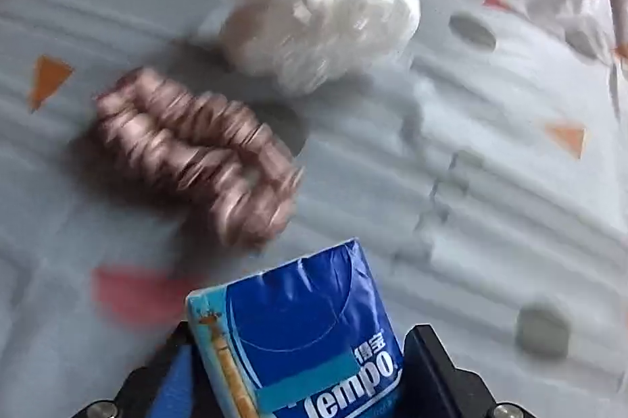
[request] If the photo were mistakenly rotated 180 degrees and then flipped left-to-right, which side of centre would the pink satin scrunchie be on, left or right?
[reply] Left.
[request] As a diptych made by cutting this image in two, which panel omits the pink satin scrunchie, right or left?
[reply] Right.
